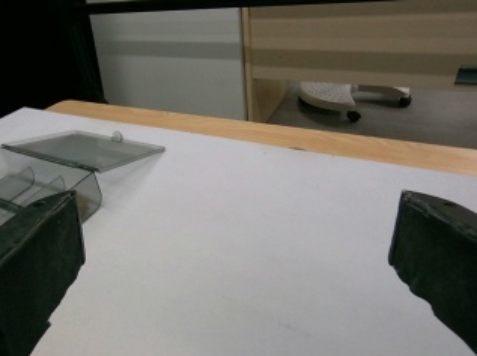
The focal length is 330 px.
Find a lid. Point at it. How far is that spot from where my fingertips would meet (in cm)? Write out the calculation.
Where the fingertips would meet: at (231, 199), depth ≈ 11.2 cm
Lid: at (92, 152), depth ≈ 47.0 cm
Ahead = object depth - fingertip depth = 47.0 - 11.2 = 35.8 cm
Right of the fingertips ≈ -17.1 cm
Down from the fingertips ≈ -4.6 cm
Total distance = sqrt(ahead^2 + right^2 + down^2) = sqrt(35.8^2 + (-17.1)^2 + (-4.6)^2) = 39.9 cm
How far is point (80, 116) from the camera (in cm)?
58.9
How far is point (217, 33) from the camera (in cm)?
142.2
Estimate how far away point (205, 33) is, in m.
1.441
